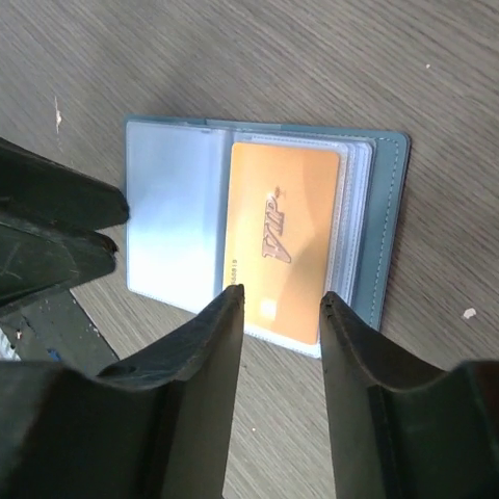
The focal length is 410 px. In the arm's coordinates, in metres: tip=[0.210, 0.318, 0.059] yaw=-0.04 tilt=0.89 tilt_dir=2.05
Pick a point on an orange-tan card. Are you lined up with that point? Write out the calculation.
Orange-tan card: at (282, 187)
Spot straight below the gripper: (318, 283)
Error right in the picture ~ -0.018 m
Error up in the picture ~ 0.041 m
Picture right, in the arm's axes = (cos(yaw), sin(yaw)) = (cos(-0.04), sin(-0.04)) = (0.999, -0.040)
Picture up, in the arm's axes = (-sin(yaw), cos(yaw)) = (0.040, 0.999)
Move = error right * picture right + error up * picture up = -0.018 * (0.999, -0.040) + 0.041 * (0.040, 0.999) = (-0.016, 0.042) m
Goal = tip + move = (0.210, 0.318) + (-0.016, 0.042) = (0.194, 0.360) m
Length of the move = sqrt((-0.016)**2 + 0.042**2) = 0.045 m
Lined up (within 0.02 m)? 0.045 >= 0.02, so no
